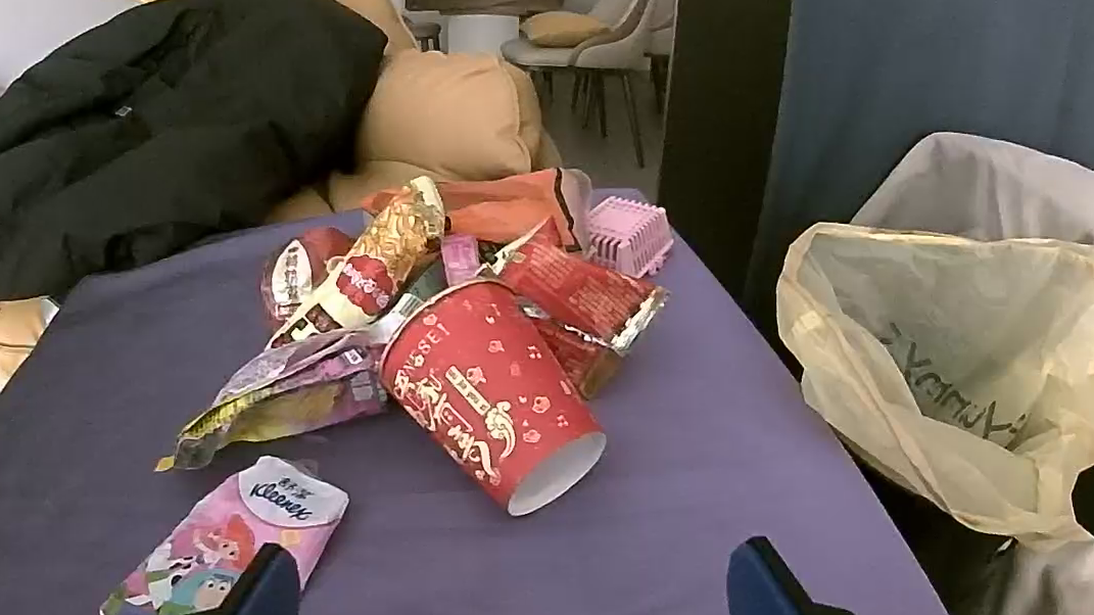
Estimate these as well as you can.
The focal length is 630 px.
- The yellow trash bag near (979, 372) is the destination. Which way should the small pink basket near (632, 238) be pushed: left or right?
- right
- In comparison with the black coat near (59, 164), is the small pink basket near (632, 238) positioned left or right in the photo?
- right
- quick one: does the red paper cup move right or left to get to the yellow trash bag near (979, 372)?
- right
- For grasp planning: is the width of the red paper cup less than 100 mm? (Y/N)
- Y
